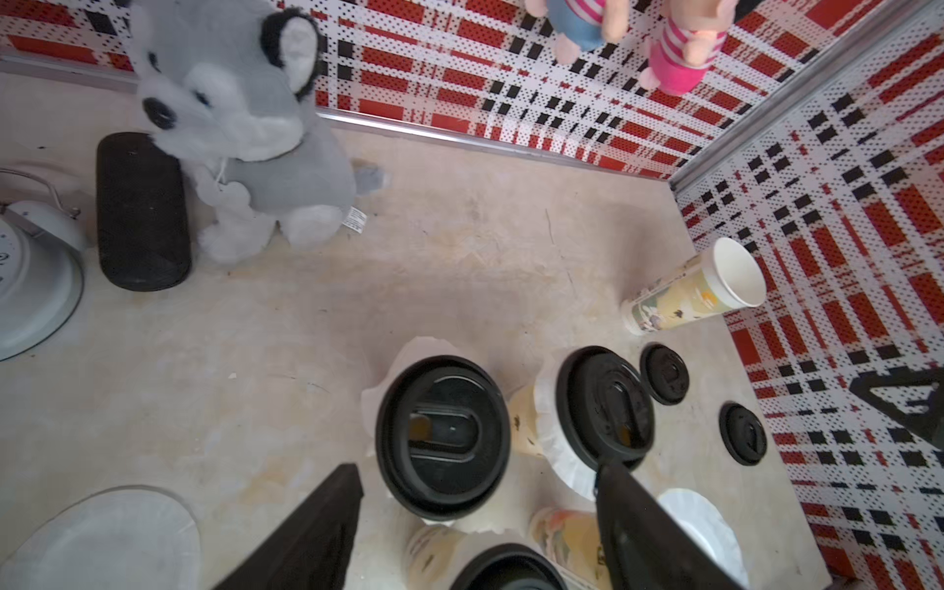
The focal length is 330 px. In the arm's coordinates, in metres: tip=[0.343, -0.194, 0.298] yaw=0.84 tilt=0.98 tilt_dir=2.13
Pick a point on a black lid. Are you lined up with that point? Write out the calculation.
Black lid: pixel (444, 431)
Spot straight below the gripper: (406, 473)
Gap right in the picture ~ 0.022 m
Gap up in the picture ~ 0.021 m
Picture right, in the arm's axes = (cos(yaw), sin(yaw)) = (cos(0.84), sin(0.84)) = (0.667, 0.745)
Picture up, in the arm's axes = (-sin(yaw), cos(yaw)) = (-0.745, 0.667)
Move = gap right * picture right + gap up * picture up = 0.022 * (0.667, 0.745) + 0.021 * (-0.745, 0.667) = (-0.001, 0.030) m
Goal = tip + move = (0.343, -0.194) + (-0.001, 0.030) = (0.342, -0.164) m
Distance to move = sqrt((-0.001)**2 + 0.030**2) = 0.030 m
Lined up (within 0.02 m)? 0.030 >= 0.02, so no
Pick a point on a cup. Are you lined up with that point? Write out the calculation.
Cup: pixel (719, 283)
Spot straight below the gripper: (406, 473)
Gap right in the picture ~ 0.361 m
Gap up in the picture ~ 0.185 m
Picture right, in the arm's axes = (cos(yaw), sin(yaw)) = (cos(0.84), sin(0.84)) = (0.667, 0.745)
Picture up, in the arm's axes = (-sin(yaw), cos(yaw)) = (-0.745, 0.667)
Move = gap right * picture right + gap up * picture up = 0.361 * (0.667, 0.745) + 0.185 * (-0.745, 0.667) = (0.103, 0.392) m
Goal = tip + move = (0.343, -0.194) + (0.103, 0.392) = (0.446, 0.198) m
Distance to move = sqrt(0.103**2 + 0.392**2) = 0.405 m
Lined up (within 0.02 m)? 0.405 >= 0.02, so no
